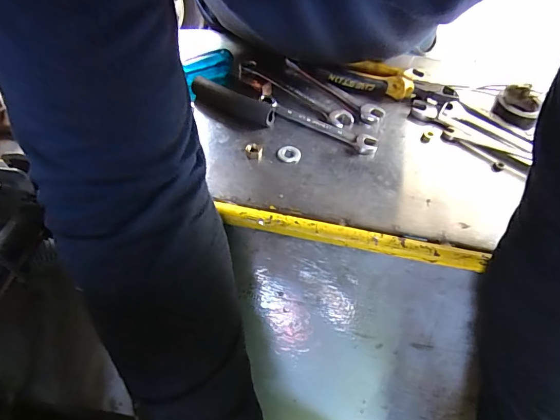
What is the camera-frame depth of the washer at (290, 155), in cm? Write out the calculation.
Edge pixels: (276, 154), (301, 154)
Physical span across the line of sight ≈ 2.3 cm
Apparent span = 301 - 276 = 25 px
Focal length ≈ 370 px
Distance = focal length · physical span / apparent span = 370 · 2.3 / 25 = 34.0 cm
